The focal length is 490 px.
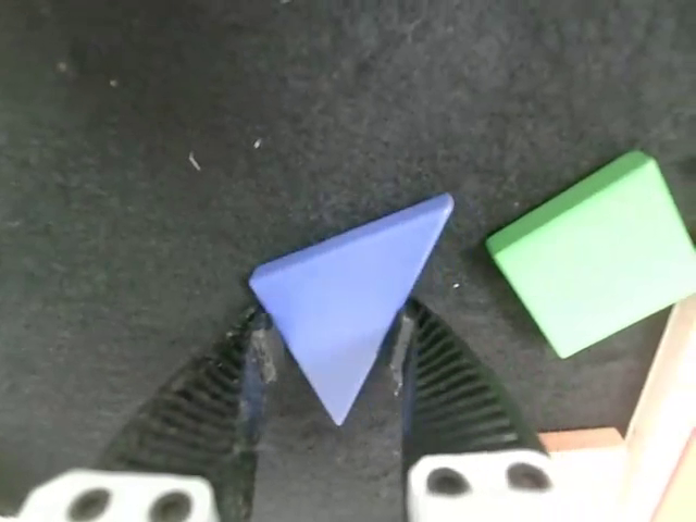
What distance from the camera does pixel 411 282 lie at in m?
0.112

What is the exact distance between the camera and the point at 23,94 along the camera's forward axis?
0.320 feet

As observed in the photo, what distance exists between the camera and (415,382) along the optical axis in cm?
9.9

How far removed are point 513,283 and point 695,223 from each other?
0.142 feet

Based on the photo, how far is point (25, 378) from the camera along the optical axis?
0.130 meters

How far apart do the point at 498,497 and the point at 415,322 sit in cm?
4.4

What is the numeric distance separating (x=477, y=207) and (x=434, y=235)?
0.011 metres

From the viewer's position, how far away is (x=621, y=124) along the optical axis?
10.1 centimetres

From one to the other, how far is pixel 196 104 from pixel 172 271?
0.039m

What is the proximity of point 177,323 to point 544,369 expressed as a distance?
94mm

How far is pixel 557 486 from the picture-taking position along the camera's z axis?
0.075 meters

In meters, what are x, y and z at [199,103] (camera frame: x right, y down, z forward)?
(-0.028, -0.030, 0.098)

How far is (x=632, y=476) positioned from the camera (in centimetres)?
13.9

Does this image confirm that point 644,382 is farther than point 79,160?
Yes

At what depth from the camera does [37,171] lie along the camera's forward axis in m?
0.104

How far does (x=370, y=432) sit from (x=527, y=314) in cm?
5.5

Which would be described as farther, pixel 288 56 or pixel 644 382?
pixel 644 382

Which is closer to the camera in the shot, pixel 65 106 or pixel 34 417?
pixel 65 106

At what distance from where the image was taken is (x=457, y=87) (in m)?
0.097

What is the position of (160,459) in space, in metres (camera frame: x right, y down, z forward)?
(-0.030, 0.033, 0.081)

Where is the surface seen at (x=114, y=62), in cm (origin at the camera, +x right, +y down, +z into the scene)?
(-4.3, -3.6, 9.5)
